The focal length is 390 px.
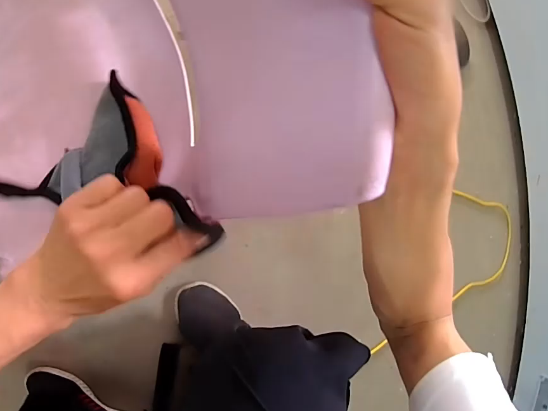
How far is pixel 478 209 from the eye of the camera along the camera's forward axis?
0.88 meters

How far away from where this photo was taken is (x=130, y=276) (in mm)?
215

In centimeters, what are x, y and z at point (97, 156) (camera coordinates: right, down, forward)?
(-14.2, -3.9, 29.2)

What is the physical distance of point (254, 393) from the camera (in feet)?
0.71

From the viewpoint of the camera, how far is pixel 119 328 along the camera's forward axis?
0.57 m

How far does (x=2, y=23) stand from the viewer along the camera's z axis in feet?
0.91

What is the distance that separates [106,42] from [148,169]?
0.14m

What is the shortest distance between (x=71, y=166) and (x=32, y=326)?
0.14 metres

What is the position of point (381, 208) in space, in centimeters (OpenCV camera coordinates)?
(5.9, 0.3, 20.9)

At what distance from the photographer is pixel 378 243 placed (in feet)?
0.81

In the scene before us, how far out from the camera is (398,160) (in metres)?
0.17

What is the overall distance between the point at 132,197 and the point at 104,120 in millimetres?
116

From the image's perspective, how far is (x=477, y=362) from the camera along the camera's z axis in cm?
24.6

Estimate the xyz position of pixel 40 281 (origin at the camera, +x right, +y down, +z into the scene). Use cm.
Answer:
(-16.0, 5.9, 23.5)

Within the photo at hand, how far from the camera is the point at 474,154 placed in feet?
2.92
